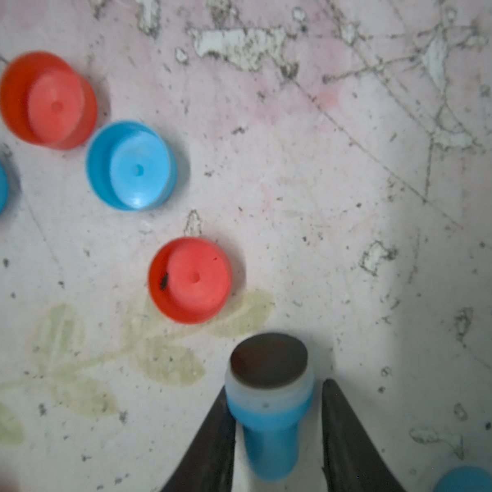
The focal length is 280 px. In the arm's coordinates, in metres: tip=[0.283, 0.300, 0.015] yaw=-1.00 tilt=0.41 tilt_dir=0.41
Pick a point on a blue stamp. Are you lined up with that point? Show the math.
Blue stamp: pixel (271, 408)
Where the gripper would land: (278, 397)
Gap right in the image ≈ -0.003 m
Gap up in the image ≈ 0.010 m, ignoring height (the point only appears below the landing spot because of the viewpoint)
Image right, in the arm's axes = (cos(yaw), sin(yaw)) = (cos(-1.00), sin(-1.00)) = (0.540, -0.841)
Image up, in the arm's axes = (-sin(yaw), cos(yaw)) = (0.841, 0.540)
Move = gap right × image right + gap up × image up = -0.003 × (0.540, -0.841) + 0.010 × (0.841, 0.540) = (0.007, 0.008) m
Target = tip + move = (0.283, 0.300) + (0.007, 0.008) = (0.290, 0.308) m
Distance to move = √(0.007² + 0.008²) = 0.011 m
Lined up (within 0.02 m)? 0.011 < 0.02, so yes
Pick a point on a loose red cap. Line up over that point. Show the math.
Loose red cap: pixel (190, 279)
Where the gripper would land: (278, 397)
Gap right in the image ≈ -0.029 m
Gap up in the image ≈ 0.038 m
Image right, in the arm's axes = (cos(yaw), sin(yaw)) = (cos(-1.00), sin(-1.00)) = (0.540, -0.841)
Image up, in the arm's axes = (-sin(yaw), cos(yaw)) = (0.841, 0.540)
Move = gap right × image right + gap up × image up = -0.029 × (0.540, -0.841) + 0.038 × (0.841, 0.540) = (0.016, 0.045) m
Target = tip + move = (0.283, 0.300) + (0.016, 0.045) = (0.299, 0.345) m
Distance to move = √(0.016² + 0.045²) = 0.048 m
Lined up before the move (within 0.02 m)? 0.048 ≥ 0.02, so no
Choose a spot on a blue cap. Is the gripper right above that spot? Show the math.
Blue cap: pixel (132, 165)
Where the gripper would land: (278, 397)
Gap right in the image ≈ -0.049 m
Gap up in the image ≈ 0.074 m
Image right, in the arm's axes = (cos(yaw), sin(yaw)) = (cos(-1.00), sin(-1.00)) = (0.540, -0.841)
Image up, in the arm's axes = (-sin(yaw), cos(yaw)) = (0.841, 0.540)
Move = gap right × image right + gap up × image up = -0.049 × (0.540, -0.841) + 0.074 × (0.841, 0.540) = (0.036, 0.081) m
Target = tip + move = (0.283, 0.300) + (0.036, 0.081) = (0.319, 0.381) m
Distance to move = √(0.036² + 0.081²) = 0.089 m
Lined up (within 0.02 m)? 0.089 ≥ 0.02, so no
